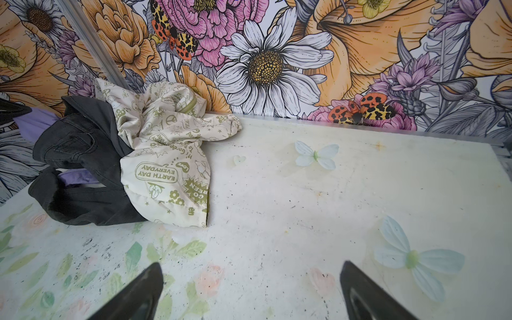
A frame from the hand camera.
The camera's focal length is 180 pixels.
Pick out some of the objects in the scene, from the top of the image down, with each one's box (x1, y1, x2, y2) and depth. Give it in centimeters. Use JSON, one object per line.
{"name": "cream printed shirt", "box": [96, 79, 242, 227], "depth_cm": 35.4}
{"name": "purple cloth", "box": [58, 168, 99, 186], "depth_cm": 39.9}

